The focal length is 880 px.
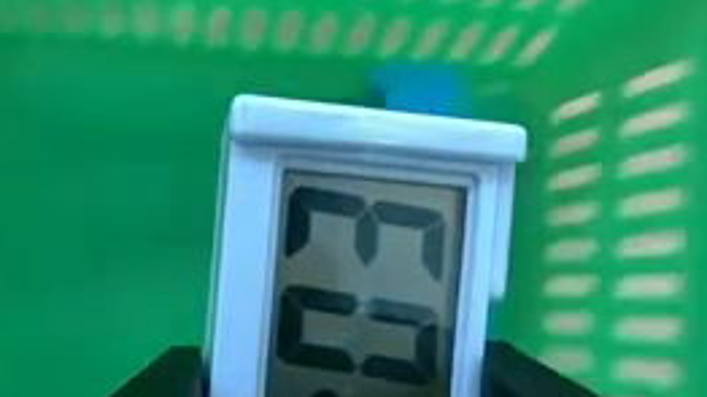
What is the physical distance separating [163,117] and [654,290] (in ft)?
0.326

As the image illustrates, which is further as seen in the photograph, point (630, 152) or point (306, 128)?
point (630, 152)

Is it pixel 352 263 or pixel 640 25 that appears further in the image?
pixel 640 25

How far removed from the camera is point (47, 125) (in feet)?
0.578

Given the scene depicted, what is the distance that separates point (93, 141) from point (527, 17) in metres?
0.089

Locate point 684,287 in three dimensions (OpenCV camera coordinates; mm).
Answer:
(51, 14, 142)

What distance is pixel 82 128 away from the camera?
0.177m

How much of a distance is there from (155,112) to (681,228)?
102 millimetres

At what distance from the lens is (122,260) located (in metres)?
0.176

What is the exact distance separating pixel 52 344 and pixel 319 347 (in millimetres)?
95

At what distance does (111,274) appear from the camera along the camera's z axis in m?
0.175

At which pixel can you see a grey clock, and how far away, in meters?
(357, 392), 0.097 meters

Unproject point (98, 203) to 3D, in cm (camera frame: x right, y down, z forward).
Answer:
(-5.3, 0.1, 17.6)

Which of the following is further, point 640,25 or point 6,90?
point 6,90

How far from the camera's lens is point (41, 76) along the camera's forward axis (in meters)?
0.177

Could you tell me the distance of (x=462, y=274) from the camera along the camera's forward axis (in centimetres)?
10.0

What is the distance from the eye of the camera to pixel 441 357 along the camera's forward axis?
0.099 metres

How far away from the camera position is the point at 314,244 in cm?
9.8
